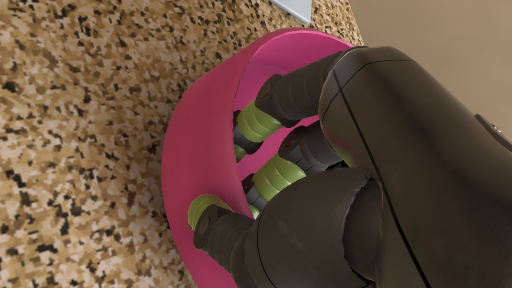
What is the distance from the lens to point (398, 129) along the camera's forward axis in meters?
0.101

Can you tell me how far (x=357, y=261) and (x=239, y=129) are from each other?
10.3cm

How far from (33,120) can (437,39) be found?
940mm

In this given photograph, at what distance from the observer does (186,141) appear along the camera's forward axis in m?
0.211

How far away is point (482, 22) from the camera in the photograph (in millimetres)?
925

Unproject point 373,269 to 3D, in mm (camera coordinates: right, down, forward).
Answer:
(24, 26, 96)

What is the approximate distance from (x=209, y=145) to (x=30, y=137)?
88mm

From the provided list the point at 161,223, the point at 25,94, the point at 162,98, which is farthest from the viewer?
the point at 162,98

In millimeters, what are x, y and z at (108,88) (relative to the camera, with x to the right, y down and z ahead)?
(-78, -29, 249)

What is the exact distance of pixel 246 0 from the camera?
13.30 inches

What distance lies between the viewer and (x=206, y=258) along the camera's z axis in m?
0.201

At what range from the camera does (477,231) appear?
2.97 inches

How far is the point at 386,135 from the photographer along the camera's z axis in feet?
0.337

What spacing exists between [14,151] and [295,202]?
0.516 feet

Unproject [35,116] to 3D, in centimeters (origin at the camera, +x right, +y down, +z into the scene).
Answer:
(-10.4, -1.3, 22.1)

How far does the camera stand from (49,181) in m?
0.217

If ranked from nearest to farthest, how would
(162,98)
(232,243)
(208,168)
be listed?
(232,243) < (208,168) < (162,98)

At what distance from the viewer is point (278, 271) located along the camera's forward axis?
4.47 inches

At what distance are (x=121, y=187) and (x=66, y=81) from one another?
0.060m

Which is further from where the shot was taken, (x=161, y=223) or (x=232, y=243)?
(x=161, y=223)

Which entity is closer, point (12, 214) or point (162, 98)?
point (12, 214)

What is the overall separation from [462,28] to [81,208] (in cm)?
92.7

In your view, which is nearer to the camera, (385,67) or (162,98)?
(385,67)
